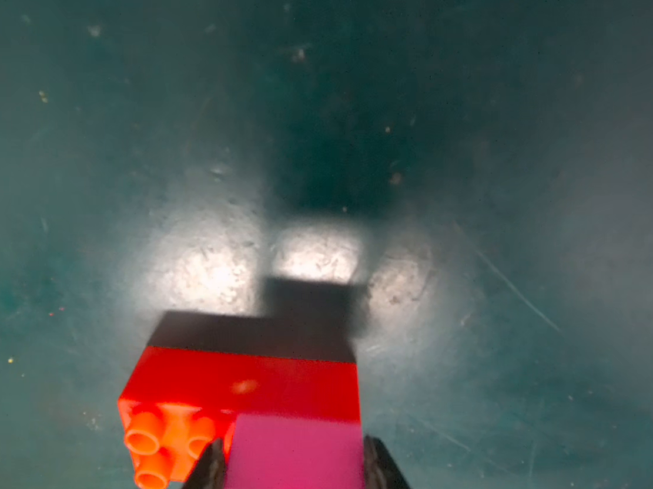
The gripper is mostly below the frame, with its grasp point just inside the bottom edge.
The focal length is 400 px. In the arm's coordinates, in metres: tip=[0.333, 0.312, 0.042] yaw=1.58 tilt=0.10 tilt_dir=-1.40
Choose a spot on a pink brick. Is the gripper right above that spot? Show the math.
Pink brick: at (293, 481)
Where the gripper would land: (281, 467)
Offset right in the picture ≈ 0.003 m
Offset up in the picture ≈ 0.007 m (measured in the arm's xy plane; from this camera angle, the point appears below the landing spot)
Picture right, in the arm's axes = (cos(yaw), sin(yaw)) = (cos(1.58), sin(1.58)) = (-0.009, 1.000)
Picture up, in the arm's axes = (-sin(yaw), cos(yaw)) = (-1.000, -0.009)
Move = offset right × picture right + offset up × picture up = 0.003 × (-0.009, 1.000) + 0.007 × (-1.000, -0.009) = (-0.007, 0.003) m
Target = tip + move = (0.333, 0.312) + (-0.007, 0.003) = (0.326, 0.315) m
Length of the move = √((-0.007)² + 0.003²) = 0.008 m
Lined up (within 0.02 m)? 0.008 < 0.02, so yes
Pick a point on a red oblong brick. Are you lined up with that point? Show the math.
Red oblong brick: at (235, 382)
Where the gripper would land: (281, 467)
Offset right in the picture ≈ -0.015 m
Offset up in the picture ≈ 0.005 m
Picture right, in the arm's axes = (cos(yaw), sin(yaw)) = (cos(1.58), sin(1.58)) = (-0.009, 1.000)
Picture up, in the arm's axes = (-sin(yaw), cos(yaw)) = (-1.000, -0.009)
Move = offset right × picture right + offset up × picture up = -0.015 × (-0.009, 1.000) + 0.005 × (-1.000, -0.009) = (-0.005, -0.015) m
Target = tip + move = (0.333, 0.312) + (-0.005, -0.015) = (0.328, 0.297) m
Length of the move = √((-0.005)² + (-0.015)²) = 0.016 m
Lined up (within 0.02 m)? 0.016 < 0.02, so yes
